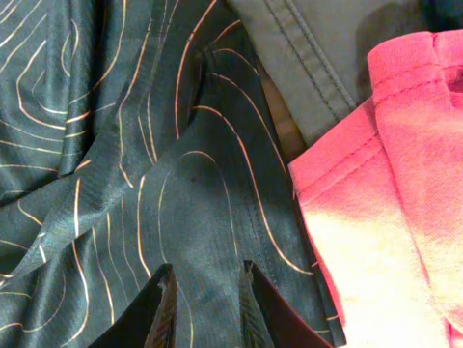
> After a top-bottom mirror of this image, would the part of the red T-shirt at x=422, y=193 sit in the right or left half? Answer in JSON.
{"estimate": "right"}
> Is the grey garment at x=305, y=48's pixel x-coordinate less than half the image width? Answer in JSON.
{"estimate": "no"}
